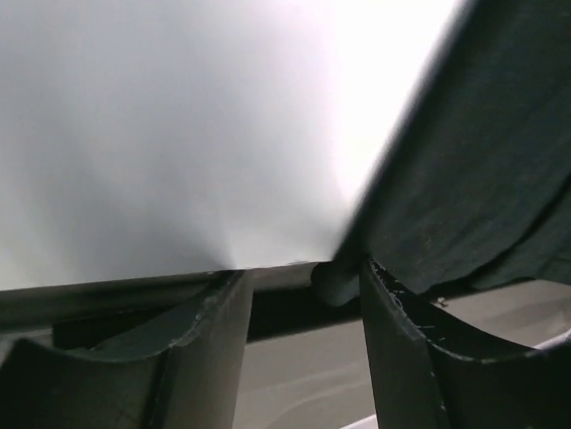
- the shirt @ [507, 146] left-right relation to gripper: right
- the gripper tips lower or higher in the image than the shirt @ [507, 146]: lower
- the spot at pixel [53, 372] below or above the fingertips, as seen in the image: below
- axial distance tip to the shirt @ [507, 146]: 0.030 m
